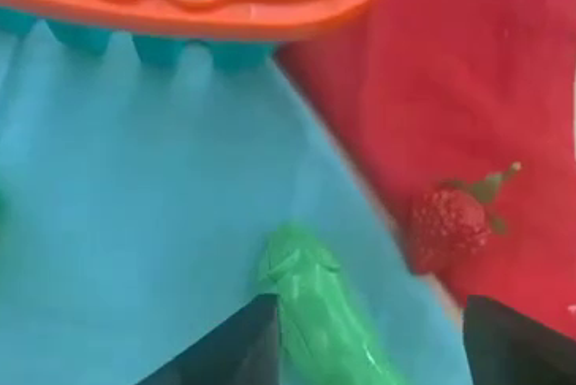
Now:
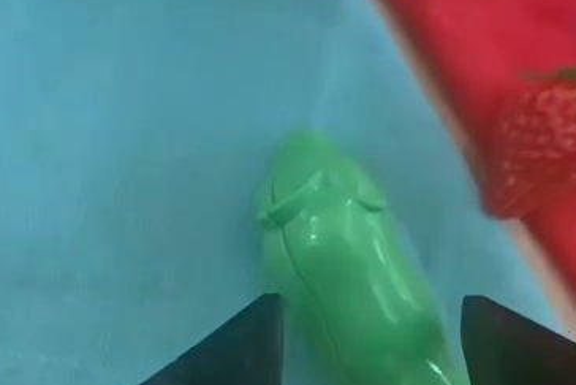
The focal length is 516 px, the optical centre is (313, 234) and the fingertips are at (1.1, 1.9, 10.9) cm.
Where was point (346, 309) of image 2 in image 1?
[320, 338]
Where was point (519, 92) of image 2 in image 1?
[422, 194]
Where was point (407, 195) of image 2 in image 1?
[357, 262]
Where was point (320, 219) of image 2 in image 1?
[299, 277]
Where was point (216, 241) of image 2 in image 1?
[233, 297]
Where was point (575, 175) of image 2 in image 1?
[459, 244]
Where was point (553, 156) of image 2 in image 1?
[443, 233]
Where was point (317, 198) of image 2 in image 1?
[297, 264]
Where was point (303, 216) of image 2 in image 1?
[288, 275]
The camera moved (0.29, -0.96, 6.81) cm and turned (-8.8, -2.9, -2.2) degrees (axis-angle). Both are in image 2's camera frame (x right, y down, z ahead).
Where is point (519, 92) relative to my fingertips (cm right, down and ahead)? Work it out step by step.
In image 1: (422, 194)
Lens distortion: small
Corrected for the turn = (422, 194) rotated by (8.8, 2.9, 2.2) degrees = (456, 117)
Shift in x = 456 - 519 = -63 px
Pixels from centre = 456 - 313 = 143 px
Depth = (focal length · move right - pixels from centre · move ahead) / shift = (516 · 0.29 - 143 · 6.81) / (-63) = (149.64 - 973.83) / (-63) = -824.19 / (-63) = 13.1 cm
Right of the camera = (x - centre x) · depth / focal length = (519 - 313) · 13.1 / 516 = 5.2 cm
Down from the camera = (y - centre y) · depth / focal length = (92 - 234) · 13.1 / 516 = -3.6 cm
From the fingertips = (right, down, depth) - fingertips = (5.2, -3.6, 13.1) - (1.1, 1.9, 10.9) = (4.1, -5.5, 2.2) cm
Is that point where the fingertips would close? no
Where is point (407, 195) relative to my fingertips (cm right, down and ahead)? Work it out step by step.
In image 1: (357, 262)
Lens distortion: small
Corrected for the turn = (357, 262) rotated by (8.8, 2.9, 2.2) degrees = (384, 185)
Shift in x = 384 - 407 = -23 px
Pixels from centre = 384 - 313 = 71 px
Depth = (focal length · move right - pixels from centre · move ahead) / shift = (516 · 0.29 - 71 · 6.81) / (-23) = (149.64 - 483.51) / (-23) = -333.87 / (-23) = 14.5 cm
Right of the camera = (x - centre x) · depth / focal length = (407 - 313) · 14.5 / 516 = 2.6 cm
Down from the camera = (y - centre y) · depth / focal length = (195 - 234) · 14.5 / 516 = -1.1 cm
From the fingertips = (right, down, depth) - fingertips = (2.6, -1.1, 14.5) - (1.1, 1.9, 10.9) = (1.5, -3.0, 3.6) cm
Is that point where the fingertips would close? no
